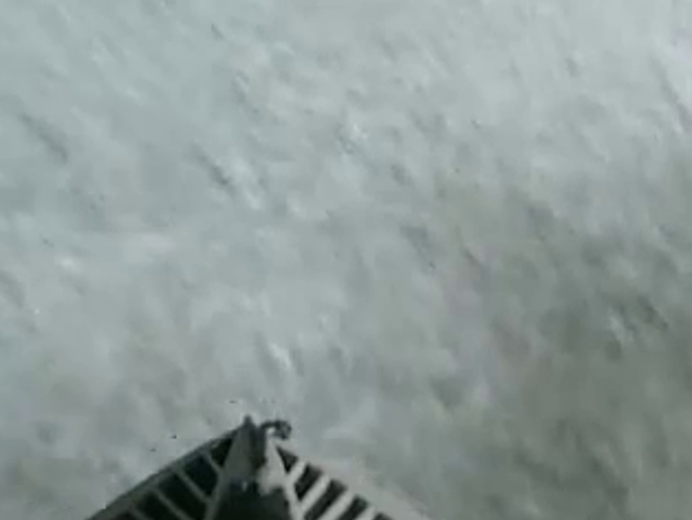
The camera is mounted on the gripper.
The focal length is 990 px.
Question: camera to point <322, 499> distance pls
(Unit: metres)
Answer: 0.115 m

Question: Can you tell if point <58, 203> is closer to the camera than point <234, 120>? Answer yes or no.
Answer: Yes

Question: Tell me how far into the scene point <611, 503> sits, measured from the camera. (Unit: metres)
Answer: 0.233 m

Question: Tell me how far into the scene point <98, 265> sits, measured from the camera. (Unit: metres)
Answer: 0.227 m

